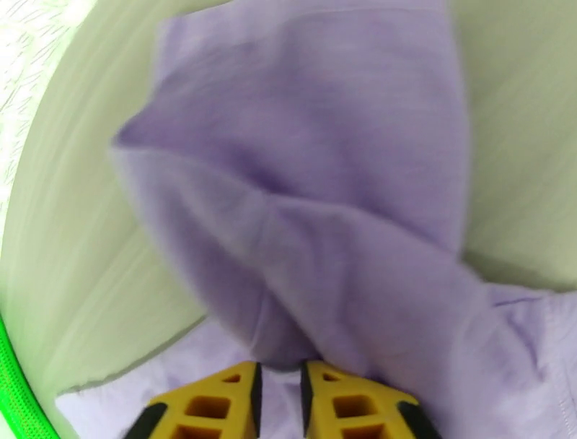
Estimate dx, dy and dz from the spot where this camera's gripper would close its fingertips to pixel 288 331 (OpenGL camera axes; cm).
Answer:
(-0.2, 1.5, -0.1)

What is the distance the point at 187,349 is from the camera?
4.86 inches

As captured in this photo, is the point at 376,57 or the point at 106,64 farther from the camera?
the point at 106,64

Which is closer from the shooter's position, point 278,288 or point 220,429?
point 220,429

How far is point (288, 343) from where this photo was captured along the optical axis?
91mm

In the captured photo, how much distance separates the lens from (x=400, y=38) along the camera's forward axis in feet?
0.259

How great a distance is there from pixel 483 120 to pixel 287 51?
0.070 metres

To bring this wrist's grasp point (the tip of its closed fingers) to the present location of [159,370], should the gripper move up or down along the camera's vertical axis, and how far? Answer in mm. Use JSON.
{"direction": "down", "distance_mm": 28}

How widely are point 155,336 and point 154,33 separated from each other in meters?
0.152

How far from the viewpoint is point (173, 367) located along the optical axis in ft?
0.424

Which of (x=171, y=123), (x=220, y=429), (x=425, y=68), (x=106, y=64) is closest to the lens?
(x=220, y=429)

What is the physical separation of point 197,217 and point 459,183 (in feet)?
0.274

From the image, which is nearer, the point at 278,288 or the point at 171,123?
the point at 278,288

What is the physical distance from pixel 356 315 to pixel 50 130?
0.244 meters

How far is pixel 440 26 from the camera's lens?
2.87 inches

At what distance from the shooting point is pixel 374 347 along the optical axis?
0.077m

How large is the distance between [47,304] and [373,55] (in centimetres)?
29.4

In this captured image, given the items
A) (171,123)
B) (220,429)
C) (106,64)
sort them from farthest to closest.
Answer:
(106,64)
(171,123)
(220,429)

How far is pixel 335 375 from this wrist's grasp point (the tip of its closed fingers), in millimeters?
18

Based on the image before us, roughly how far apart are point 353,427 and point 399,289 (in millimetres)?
37

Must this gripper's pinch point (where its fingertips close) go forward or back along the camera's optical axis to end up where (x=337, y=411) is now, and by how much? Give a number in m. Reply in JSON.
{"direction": "back", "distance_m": 0.020}

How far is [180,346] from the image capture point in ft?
0.410

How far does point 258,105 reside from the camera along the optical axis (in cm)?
9.9

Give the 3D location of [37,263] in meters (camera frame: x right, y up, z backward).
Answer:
(-0.221, -0.035, -0.195)

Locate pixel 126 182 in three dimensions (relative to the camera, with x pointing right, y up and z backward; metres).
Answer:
(-0.073, 0.019, -0.123)

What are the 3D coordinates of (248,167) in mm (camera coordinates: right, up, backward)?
(-12, 18, -97)

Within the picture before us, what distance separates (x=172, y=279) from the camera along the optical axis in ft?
0.400
